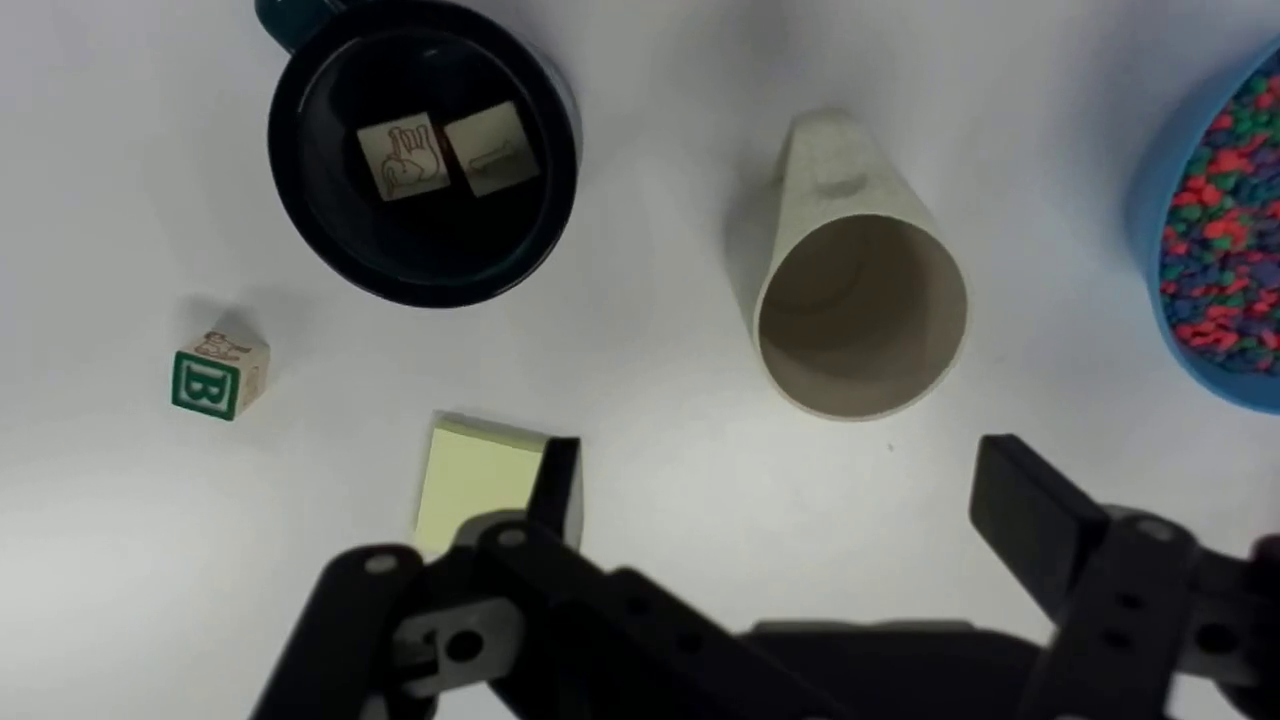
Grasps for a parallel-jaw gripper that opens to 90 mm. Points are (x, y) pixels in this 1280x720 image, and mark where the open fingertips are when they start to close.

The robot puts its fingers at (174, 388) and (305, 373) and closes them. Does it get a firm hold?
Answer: Yes

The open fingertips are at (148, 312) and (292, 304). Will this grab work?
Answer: No

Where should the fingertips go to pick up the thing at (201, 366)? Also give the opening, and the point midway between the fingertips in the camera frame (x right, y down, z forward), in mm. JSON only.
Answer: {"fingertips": [[163, 327], [306, 375]], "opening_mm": 72, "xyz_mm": [-207, -7, 371]}

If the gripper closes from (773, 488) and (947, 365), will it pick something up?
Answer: No

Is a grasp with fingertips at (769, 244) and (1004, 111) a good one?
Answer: No

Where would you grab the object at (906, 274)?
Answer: [[730, 341], [943, 215]]

